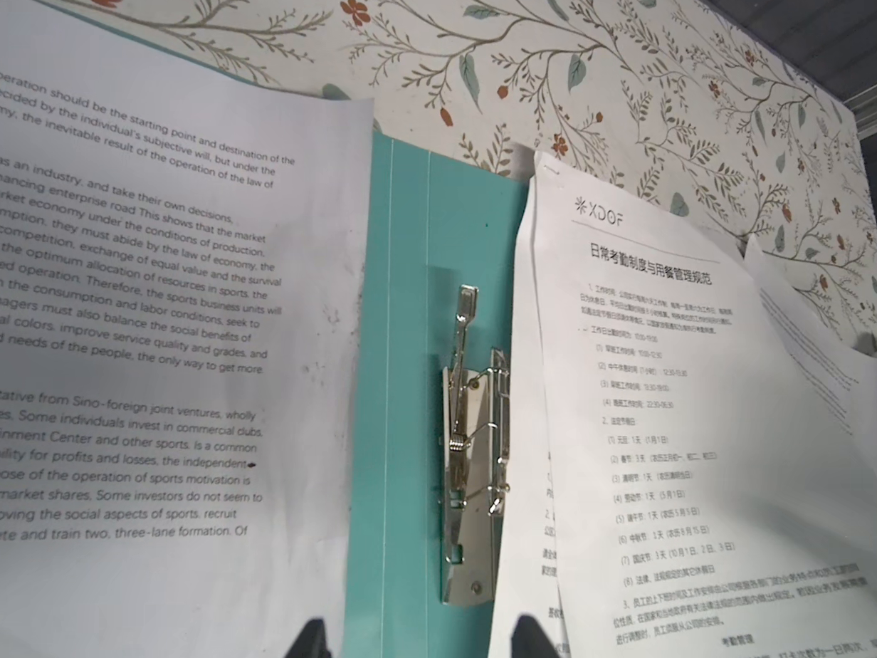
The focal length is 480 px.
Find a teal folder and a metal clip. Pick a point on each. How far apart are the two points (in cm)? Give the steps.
Teal folder: at (443, 209), depth ≈ 24.3 cm
Metal clip: at (472, 393), depth ≈ 22.1 cm
Gap across the image ≈ 8.7 cm
Depth gap = 24.3 - 22.1 = 2.2 cm
Straight-line distance = √(gap across the image² + depth gap²) = √(8.7² + 2.2²) = 9.0 cm
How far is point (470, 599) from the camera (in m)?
0.210
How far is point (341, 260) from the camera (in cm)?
19.1
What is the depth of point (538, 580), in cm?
22.5
